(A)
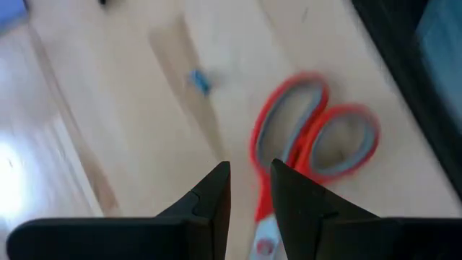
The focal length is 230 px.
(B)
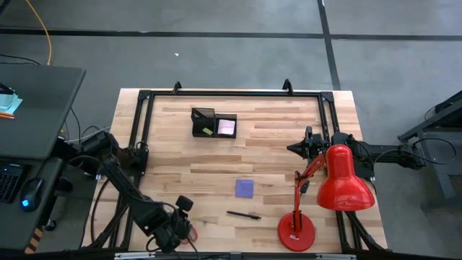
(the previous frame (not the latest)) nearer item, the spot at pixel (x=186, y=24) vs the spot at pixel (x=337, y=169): spot at pixel (x=337, y=169)
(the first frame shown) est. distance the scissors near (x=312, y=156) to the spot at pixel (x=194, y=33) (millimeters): 121
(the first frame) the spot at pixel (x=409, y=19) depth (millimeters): 147
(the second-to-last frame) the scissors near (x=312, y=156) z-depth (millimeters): 151
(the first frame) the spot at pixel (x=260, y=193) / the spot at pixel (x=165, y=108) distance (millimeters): 92
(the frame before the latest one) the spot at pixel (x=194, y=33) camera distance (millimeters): 171
